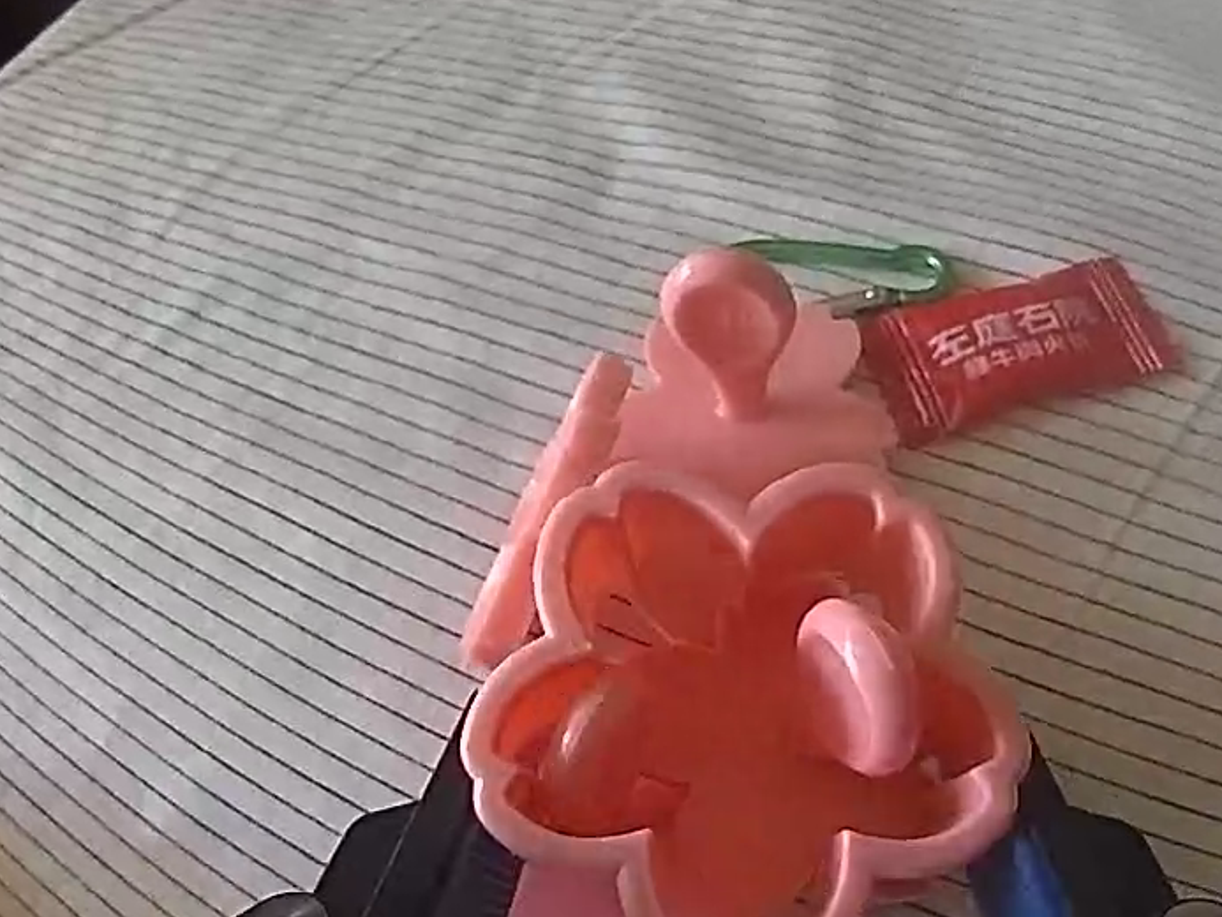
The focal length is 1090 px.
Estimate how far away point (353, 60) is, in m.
0.231
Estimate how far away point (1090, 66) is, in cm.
20.4
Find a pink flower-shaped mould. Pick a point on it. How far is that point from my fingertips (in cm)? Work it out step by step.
Where the fingertips would meet: at (752, 724), depth: about 12.9 cm
Pink flower-shaped mould: at (741, 732), depth: about 9.5 cm
Forward = object depth - fingertip depth = 9.5 - 12.9 = -3.4 cm
Right of the fingertips: about -0.1 cm
Down from the fingertips: about -0.9 cm
Distance = sqrt(forward^2 + right^2 + down^2) = sqrt((-3.4)^2 + (-0.1)^2 + (-0.9)^2) = 3.5 cm
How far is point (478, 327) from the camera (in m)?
0.179
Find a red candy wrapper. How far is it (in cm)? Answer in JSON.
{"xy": [965, 358], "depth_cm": 16.3}
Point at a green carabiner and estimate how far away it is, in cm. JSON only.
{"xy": [898, 270], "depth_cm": 17.6}
